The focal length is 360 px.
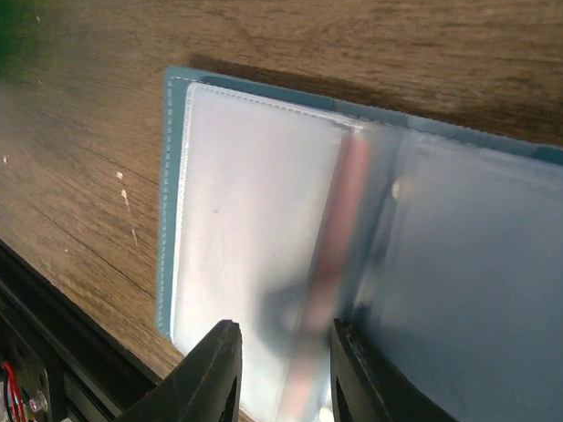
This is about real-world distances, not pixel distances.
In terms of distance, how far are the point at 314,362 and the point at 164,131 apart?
0.08 m

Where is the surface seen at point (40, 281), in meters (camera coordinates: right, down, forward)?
(-0.170, 0.050, 0.248)

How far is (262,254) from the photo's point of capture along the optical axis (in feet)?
0.32

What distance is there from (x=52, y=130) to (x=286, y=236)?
161 mm

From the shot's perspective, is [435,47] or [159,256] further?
[159,256]

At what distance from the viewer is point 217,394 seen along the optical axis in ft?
0.24

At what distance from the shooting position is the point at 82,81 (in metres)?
0.16

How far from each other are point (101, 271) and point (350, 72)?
0.522 feet

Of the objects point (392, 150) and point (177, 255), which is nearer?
point (392, 150)

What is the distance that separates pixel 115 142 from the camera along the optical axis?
0.496 feet

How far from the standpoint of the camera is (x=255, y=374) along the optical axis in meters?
0.11

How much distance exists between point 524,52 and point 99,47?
149 millimetres

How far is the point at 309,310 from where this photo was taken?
3.59 inches

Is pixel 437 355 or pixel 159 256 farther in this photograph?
pixel 159 256

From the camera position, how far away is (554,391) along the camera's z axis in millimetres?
62

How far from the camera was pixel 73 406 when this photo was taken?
243 millimetres

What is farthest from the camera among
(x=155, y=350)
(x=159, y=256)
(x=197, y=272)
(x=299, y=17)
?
(x=155, y=350)

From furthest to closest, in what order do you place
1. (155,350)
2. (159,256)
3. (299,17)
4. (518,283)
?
(155,350) → (159,256) → (299,17) → (518,283)

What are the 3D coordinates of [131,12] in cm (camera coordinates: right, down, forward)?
(-5.5, -7.3, 12.9)

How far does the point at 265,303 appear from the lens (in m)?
0.10

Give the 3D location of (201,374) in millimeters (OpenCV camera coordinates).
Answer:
(-15, 30, 65)

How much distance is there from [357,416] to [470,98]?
0.225 ft
